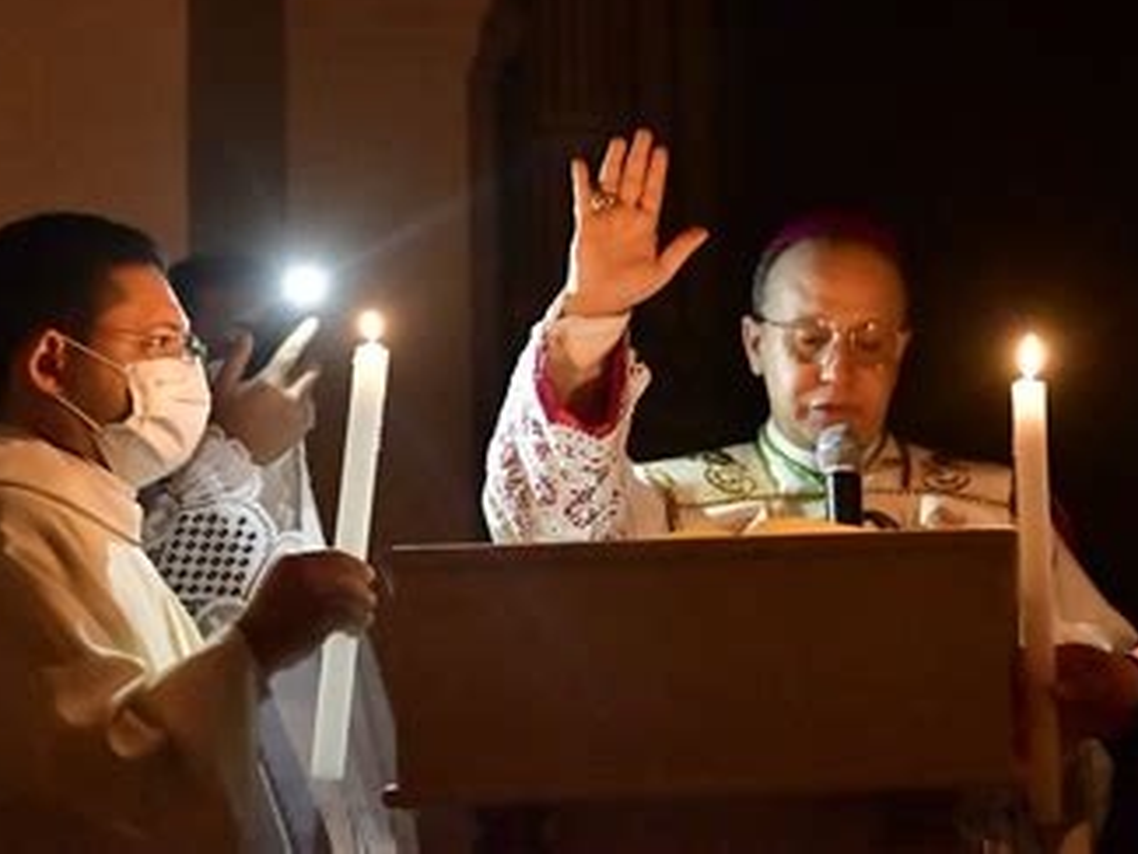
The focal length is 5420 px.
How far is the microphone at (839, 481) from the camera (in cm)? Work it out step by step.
Edge pixels: (832, 425), (851, 526)
Real span across the view ≈ 15.1 cm
Apparent span = √((851 - 832)² + (526 - 425)²) = 103 px
Depth = focal length × real span / apparent span = 5420 × 15.1 / 103 = 794.6 cm
